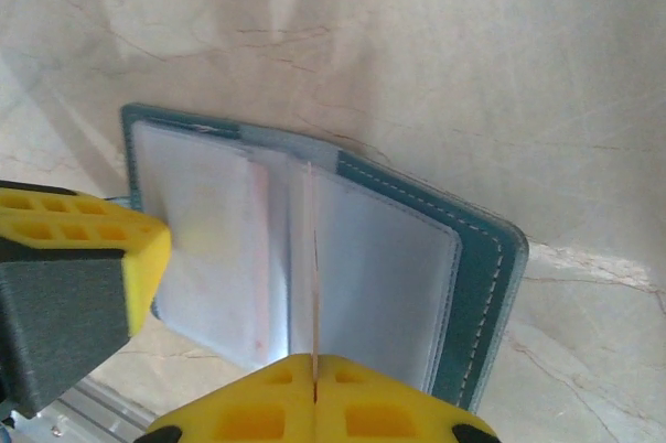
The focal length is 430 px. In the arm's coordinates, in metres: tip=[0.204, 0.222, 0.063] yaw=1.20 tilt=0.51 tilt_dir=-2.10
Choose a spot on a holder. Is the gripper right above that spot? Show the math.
Holder: at (487, 280)
Going straight down, the gripper lands at: (390, 277)
Offset right in the picture ≈ 0.027 m
Offset up in the picture ≈ 0.005 m
Picture right, in the arm's axes = (cos(yaw), sin(yaw)) = (cos(1.20), sin(1.20)) = (0.362, 0.932)
Picture up, in the arm's axes = (-sin(yaw), cos(yaw)) = (-0.932, 0.362)
Move = offset right · picture right + offset up · picture up = 0.027 · (0.362, 0.932) + 0.005 · (-0.932, 0.362) = (0.005, 0.027) m
Target = tip + move = (0.204, 0.222) + (0.005, 0.027) = (0.209, 0.249) m
Length of the move = √(0.005² + 0.027²) = 0.027 m
Lined up (within 0.02 m)? 0.027 ≥ 0.02, so no
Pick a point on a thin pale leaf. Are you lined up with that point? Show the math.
Thin pale leaf: at (314, 271)
Going straight down, the gripper lands at: (390, 277)
Offset right in the picture ≈ -0.027 m
Offset up in the picture ≈ -0.005 m
Picture right, in the arm's axes = (cos(yaw), sin(yaw)) = (cos(1.20), sin(1.20)) = (0.362, 0.932)
Picture up, in the arm's axes = (-sin(yaw), cos(yaw)) = (-0.932, 0.362)
Move = offset right · picture right + offset up · picture up = -0.027 · (0.362, 0.932) + (-0.005) · (-0.932, 0.362) = (-0.005, -0.027) m
Target = tip + move = (0.204, 0.222) + (-0.005, -0.027) = (0.199, 0.195) m
Length of the move = √((-0.005)² + (-0.027)²) = 0.027 m
Lined up (within 0.02 m)? 0.027 ≥ 0.02, so no
